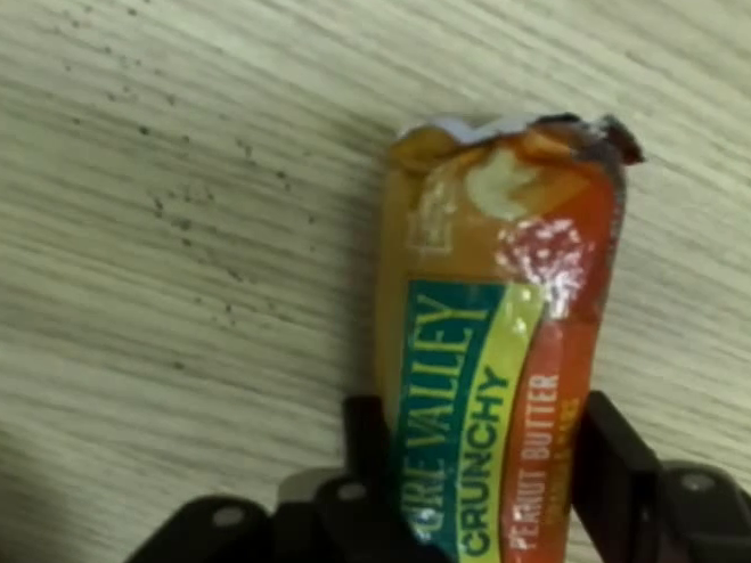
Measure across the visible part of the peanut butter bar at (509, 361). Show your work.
Physical size ≈ 3.8 cm
Endpoints: (374, 336), (589, 376)
Apparent size = √((589 - 374)² + (376 - 336)²) = 219 px
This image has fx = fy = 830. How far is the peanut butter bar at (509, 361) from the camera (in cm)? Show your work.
Depth = focal length · physical size / apparent size = 830 · 3.8 / 219 = 14.4 cm
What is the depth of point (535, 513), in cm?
15.1
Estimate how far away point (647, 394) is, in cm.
18.2
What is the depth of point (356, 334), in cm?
17.0
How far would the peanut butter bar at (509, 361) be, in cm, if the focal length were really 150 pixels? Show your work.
Depth = focal length · physical size / apparent size = 150 · 3.8 / 219 = 2.6 cm
